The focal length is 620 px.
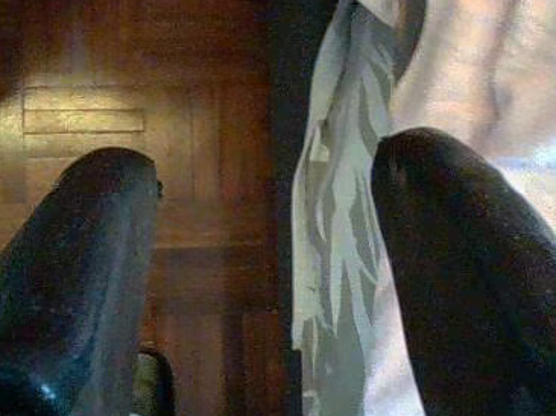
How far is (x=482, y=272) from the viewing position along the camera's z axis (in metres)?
0.068

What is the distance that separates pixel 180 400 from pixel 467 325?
0.675m

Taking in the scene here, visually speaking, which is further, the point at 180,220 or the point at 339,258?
the point at 180,220

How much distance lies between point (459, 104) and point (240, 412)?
0.557 m

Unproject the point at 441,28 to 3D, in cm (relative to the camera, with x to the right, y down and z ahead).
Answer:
(7.1, -7.9, 27.2)

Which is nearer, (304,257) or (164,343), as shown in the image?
(304,257)

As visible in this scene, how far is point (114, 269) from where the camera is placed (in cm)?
6.7

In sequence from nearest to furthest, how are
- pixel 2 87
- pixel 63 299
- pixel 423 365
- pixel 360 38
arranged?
1. pixel 63 299
2. pixel 423 365
3. pixel 360 38
4. pixel 2 87

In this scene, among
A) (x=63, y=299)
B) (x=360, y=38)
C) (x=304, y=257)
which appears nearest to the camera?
(x=63, y=299)

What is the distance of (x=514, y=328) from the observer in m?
0.063

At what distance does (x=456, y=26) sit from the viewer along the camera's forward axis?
262mm

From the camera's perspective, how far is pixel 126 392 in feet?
0.243

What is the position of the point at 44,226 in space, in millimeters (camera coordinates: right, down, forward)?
(-27, 2, 70)

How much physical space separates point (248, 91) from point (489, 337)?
0.648 meters

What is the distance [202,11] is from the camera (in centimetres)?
67.6

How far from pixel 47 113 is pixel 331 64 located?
37.6cm

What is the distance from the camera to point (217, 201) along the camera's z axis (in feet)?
2.283

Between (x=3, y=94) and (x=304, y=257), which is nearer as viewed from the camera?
(x=304, y=257)

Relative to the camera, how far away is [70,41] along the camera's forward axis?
0.644 meters

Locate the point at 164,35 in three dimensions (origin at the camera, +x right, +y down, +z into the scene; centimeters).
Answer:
(-12.7, -19.0, 66.7)

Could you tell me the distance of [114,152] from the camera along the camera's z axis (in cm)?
9.3

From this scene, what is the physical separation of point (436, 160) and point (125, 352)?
0.162 feet
